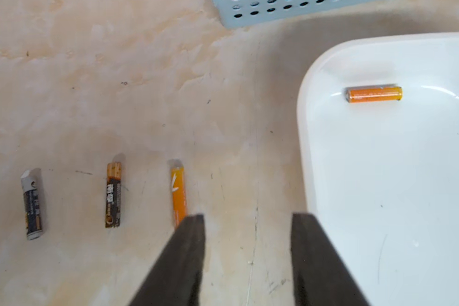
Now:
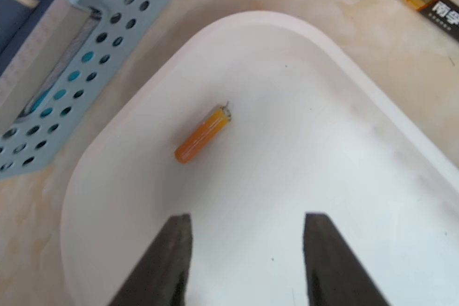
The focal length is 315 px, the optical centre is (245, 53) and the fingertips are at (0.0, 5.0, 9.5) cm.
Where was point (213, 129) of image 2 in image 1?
[386, 96]
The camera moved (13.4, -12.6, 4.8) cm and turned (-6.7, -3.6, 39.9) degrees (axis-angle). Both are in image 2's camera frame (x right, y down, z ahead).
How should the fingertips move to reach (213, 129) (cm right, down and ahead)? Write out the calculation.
Same point in image 1: (386, 96)
Lens distortion: small
With the camera's turn undone = (386, 96) rotated by (6.7, 3.6, -39.9) degrees = (392, -48)
Shift in x = 392 - 213 = 179 px
Pixels from centre = 392 - 245 = 147 px
Depth = (focal length · move right - pixels from centre · move ahead) / shift = (315 · 13.4 - 147 · 4.8) / 179 = (4221 - 705.6) / 179 = 3515.4 / 179 = 19.6 cm
Right of the camera ≈ -2.0 cm
Down from the camera ≈ 4.4 cm
Offset = (right, down, depth) - fingertips = (-2.0, 4.4, 19.6) - (0.0, 5.0, 9.5) = (-2.0, -0.6, 10.1) cm
Between the fingers? no
